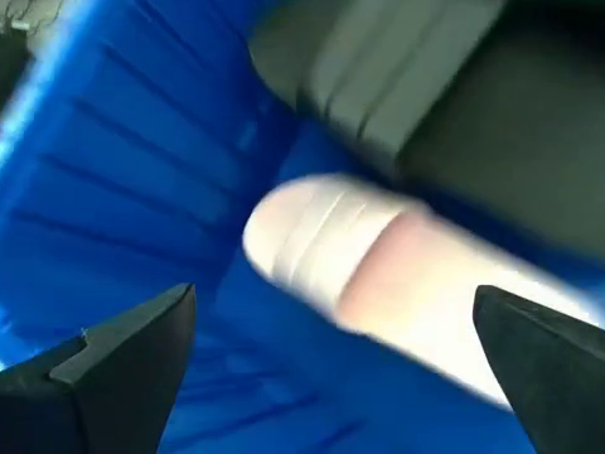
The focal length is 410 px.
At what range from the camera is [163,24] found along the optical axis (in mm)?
226

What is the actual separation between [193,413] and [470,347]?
0.160 metres

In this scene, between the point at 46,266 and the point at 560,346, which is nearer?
the point at 560,346

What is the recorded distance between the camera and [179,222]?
0.287 metres

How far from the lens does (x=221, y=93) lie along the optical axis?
0.277 m

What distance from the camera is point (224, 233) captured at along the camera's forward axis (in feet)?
1.089

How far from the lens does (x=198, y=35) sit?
0.246 meters

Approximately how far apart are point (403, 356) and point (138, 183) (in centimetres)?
21.3

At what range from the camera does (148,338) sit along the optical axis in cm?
7.8

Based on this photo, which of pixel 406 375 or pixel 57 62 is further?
pixel 406 375

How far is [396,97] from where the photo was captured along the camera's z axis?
20.5cm

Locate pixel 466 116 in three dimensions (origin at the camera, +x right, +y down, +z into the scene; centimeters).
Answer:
(9.8, -6.6, 24.3)

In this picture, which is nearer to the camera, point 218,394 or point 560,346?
point 560,346

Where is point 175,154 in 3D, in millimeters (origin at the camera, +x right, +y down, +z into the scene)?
(-82, -47, 264)

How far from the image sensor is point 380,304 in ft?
0.878

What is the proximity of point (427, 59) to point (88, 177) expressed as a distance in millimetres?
189

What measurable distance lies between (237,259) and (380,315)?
0.139m

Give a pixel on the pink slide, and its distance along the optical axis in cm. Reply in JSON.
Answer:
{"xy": [397, 273], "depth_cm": 26.6}
